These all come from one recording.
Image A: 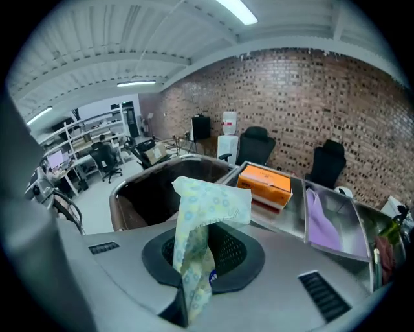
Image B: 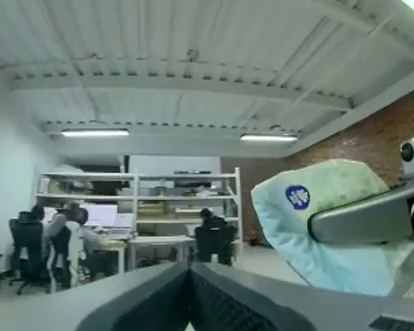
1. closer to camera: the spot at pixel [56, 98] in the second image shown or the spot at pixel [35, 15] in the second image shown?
the spot at pixel [35, 15] in the second image shown
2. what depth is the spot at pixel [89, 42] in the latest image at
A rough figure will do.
8 feet
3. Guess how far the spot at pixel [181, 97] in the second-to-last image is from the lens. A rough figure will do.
13 feet
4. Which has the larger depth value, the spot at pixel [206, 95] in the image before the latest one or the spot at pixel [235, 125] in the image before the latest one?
the spot at pixel [206, 95] in the image before the latest one
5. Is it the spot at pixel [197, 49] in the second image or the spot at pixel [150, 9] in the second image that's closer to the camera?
the spot at pixel [150, 9] in the second image
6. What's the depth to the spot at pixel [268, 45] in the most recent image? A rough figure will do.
10 feet
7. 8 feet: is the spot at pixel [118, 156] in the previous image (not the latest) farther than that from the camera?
yep
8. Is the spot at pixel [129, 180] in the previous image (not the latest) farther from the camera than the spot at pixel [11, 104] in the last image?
nope
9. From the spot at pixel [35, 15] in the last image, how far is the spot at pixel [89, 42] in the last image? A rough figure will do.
3 feet
